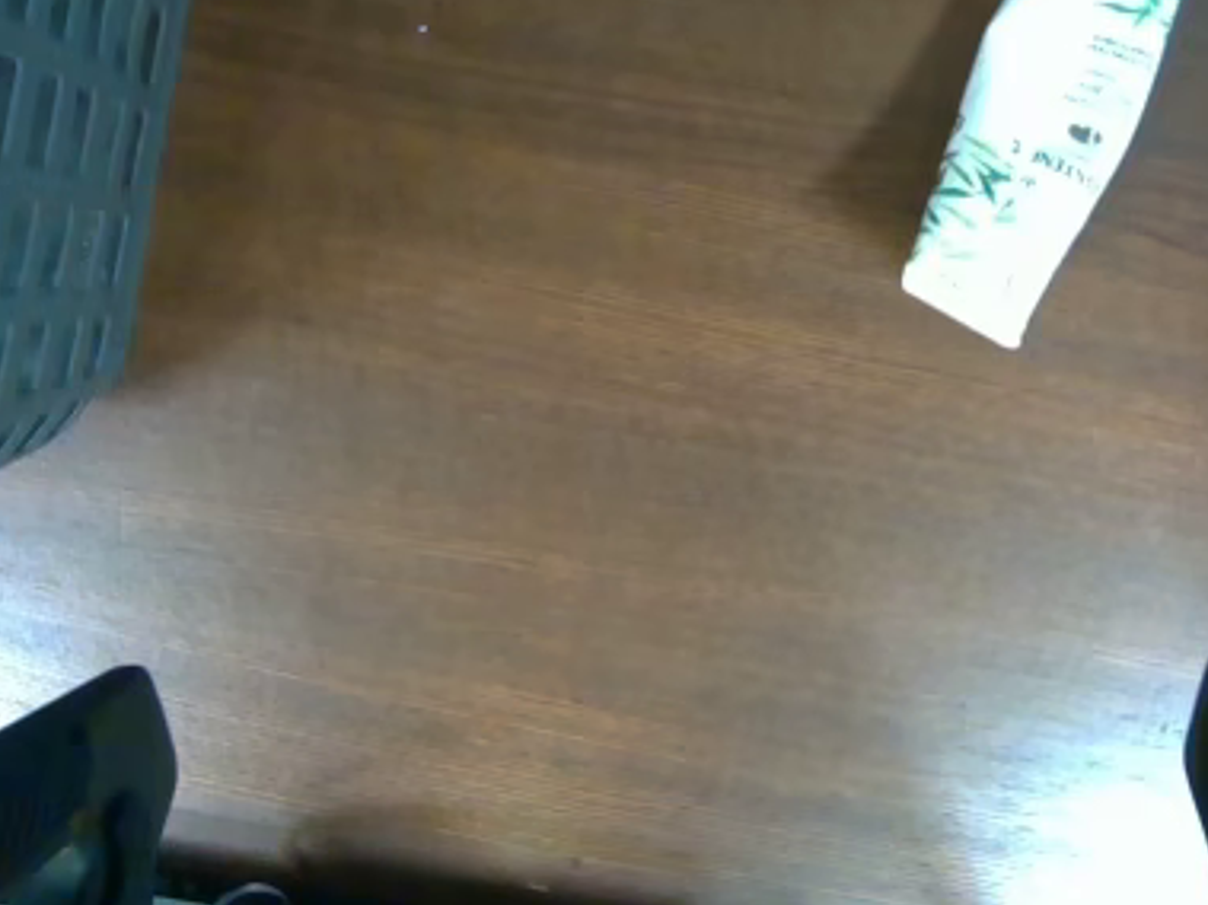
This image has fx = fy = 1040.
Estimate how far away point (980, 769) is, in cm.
43.6
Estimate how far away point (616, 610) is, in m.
0.43
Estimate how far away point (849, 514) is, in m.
0.43
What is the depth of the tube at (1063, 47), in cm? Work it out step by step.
True span ≈ 6.3 cm
Opposite edges: (993, 21), (1151, 81)
Span in pixels = √((1151 − 993)² + (81 − 21)²) = 169 px
Depth = focal length × true span / span in pixels = 1040 × 6.3 / 169 = 38.8 cm
